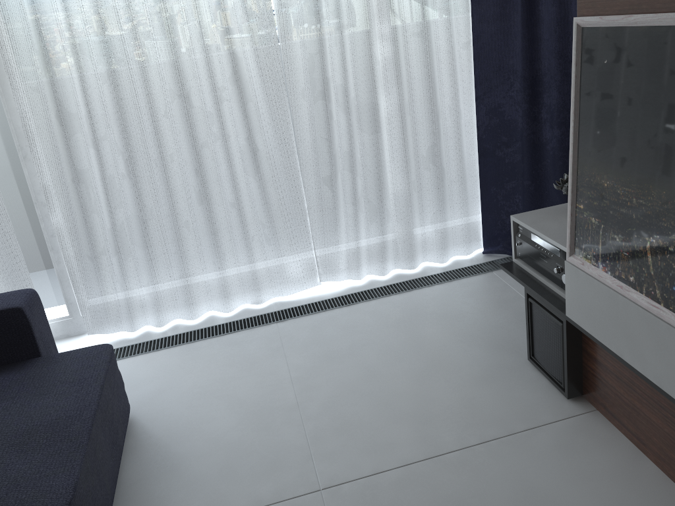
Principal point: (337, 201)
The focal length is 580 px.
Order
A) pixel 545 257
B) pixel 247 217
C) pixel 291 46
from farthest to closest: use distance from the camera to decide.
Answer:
pixel 247 217
pixel 291 46
pixel 545 257

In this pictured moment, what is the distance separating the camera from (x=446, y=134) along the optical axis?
9.44ft

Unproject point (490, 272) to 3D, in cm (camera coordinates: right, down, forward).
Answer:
(75, 35, 286)

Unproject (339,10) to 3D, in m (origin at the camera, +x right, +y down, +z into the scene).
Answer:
(0.01, -0.84, 2.56)

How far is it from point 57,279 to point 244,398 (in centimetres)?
122

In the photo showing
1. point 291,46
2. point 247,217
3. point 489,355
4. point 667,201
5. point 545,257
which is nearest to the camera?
point 667,201

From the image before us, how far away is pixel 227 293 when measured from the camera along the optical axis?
110 inches

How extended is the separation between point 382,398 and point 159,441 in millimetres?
783

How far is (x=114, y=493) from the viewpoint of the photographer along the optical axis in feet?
5.71

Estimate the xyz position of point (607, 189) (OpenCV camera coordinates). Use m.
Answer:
(0.71, -0.03, 1.53)

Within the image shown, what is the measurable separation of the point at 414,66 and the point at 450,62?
0.57 feet

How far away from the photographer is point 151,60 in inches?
97.5

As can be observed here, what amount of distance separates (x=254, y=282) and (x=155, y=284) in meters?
0.46

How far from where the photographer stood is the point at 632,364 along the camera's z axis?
1.53 meters

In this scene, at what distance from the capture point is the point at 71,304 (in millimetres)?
2787

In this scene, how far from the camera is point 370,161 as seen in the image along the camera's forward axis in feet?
9.19

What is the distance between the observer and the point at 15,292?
2.14 meters

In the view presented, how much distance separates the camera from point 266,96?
260 centimetres

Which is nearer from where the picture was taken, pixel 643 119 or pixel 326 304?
pixel 643 119

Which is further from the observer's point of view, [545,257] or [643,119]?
[545,257]

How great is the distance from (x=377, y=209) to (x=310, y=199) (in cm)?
34

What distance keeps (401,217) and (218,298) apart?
0.98 m

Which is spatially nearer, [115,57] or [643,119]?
[643,119]
